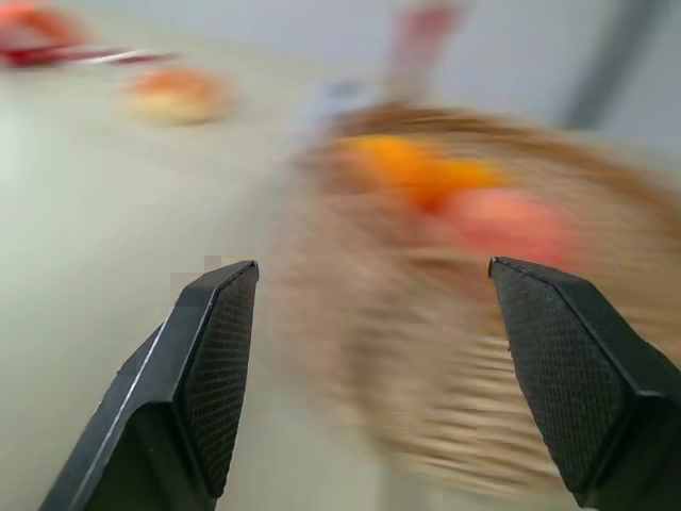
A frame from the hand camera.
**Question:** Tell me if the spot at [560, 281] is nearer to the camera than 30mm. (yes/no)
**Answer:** No.

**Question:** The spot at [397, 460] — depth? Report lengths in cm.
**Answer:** 16.7

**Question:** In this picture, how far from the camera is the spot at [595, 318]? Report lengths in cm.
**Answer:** 6.8

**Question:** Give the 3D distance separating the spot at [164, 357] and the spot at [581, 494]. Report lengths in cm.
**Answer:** 7.0

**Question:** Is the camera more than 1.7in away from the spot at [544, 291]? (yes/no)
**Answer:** Yes.

